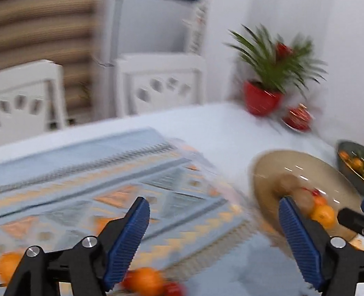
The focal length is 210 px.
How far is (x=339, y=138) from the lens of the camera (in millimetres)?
652

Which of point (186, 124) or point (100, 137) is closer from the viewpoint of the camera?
point (100, 137)

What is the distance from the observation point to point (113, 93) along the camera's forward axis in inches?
45.93

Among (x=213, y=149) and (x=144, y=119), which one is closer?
(x=213, y=149)

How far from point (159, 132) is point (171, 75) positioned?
29.5 cm

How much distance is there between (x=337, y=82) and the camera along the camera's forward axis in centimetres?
60.4

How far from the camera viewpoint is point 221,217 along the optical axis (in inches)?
14.25

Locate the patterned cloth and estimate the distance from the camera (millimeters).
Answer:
(74, 187), 368 millimeters

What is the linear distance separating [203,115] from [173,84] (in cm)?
18.6

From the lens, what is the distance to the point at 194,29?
34.47 inches

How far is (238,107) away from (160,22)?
682 mm

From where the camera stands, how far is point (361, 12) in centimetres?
42.6

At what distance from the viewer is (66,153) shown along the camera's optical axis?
458 millimetres

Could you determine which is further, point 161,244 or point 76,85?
point 76,85

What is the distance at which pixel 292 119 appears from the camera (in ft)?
2.29

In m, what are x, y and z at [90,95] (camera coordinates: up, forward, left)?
(0.435, 1.669, 0.794)

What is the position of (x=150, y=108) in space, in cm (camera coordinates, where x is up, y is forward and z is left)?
(14.3, 76.6, 11.8)

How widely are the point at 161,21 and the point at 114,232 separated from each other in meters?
1.22
